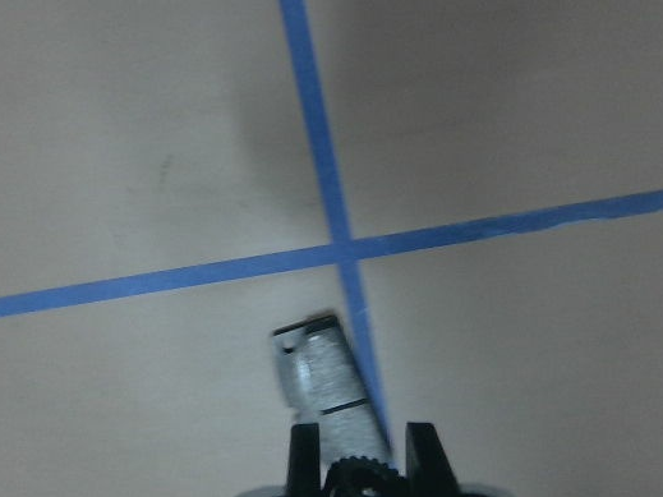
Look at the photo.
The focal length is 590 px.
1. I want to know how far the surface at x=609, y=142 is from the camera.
9.6in
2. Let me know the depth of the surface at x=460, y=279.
10.3in
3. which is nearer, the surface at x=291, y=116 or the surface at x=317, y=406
the surface at x=291, y=116
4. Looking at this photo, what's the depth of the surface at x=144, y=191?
9.7in
